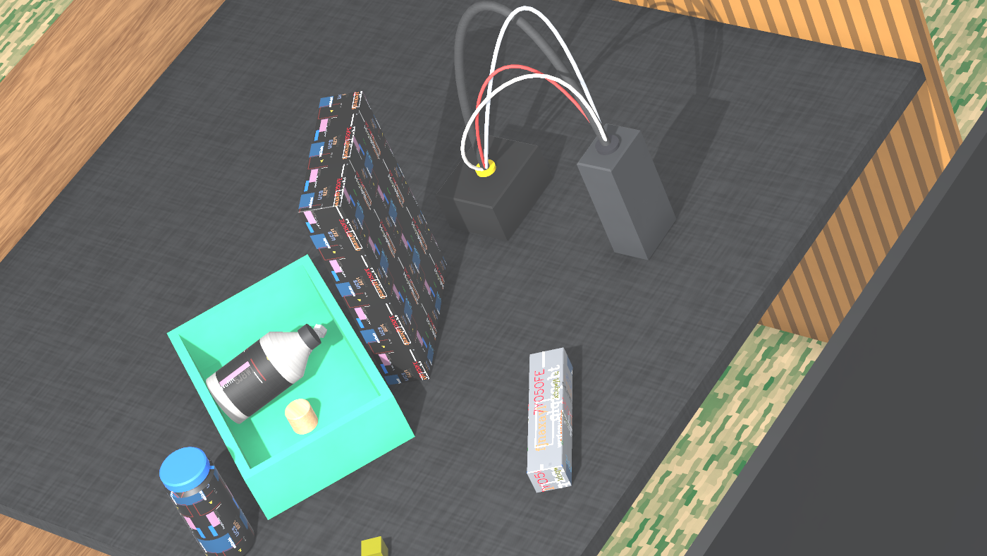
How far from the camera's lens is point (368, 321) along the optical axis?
3.631 metres

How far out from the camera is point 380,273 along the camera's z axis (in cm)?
358.4

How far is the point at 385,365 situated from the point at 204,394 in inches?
8.75

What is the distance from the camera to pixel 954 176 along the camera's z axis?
136.91 inches

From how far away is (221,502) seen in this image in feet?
11.589

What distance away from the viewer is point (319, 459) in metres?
3.600

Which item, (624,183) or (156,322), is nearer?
(624,183)

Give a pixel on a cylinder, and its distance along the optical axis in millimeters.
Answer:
(301, 416), 3677 millimeters

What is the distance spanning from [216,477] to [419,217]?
44.3 cm

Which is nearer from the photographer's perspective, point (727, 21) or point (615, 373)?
point (615, 373)

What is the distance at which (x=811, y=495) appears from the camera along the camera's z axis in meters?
3.372

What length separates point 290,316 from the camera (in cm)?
383.9

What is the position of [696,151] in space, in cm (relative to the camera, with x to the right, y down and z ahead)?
(25.4, -15.8, 381.9)

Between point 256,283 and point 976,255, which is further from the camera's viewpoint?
point 256,283

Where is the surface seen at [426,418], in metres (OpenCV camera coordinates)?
(-0.080, 0.168, 3.653)

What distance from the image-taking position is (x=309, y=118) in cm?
411.1

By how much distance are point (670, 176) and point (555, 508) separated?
52.3 centimetres

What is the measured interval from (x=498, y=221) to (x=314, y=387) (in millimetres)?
308
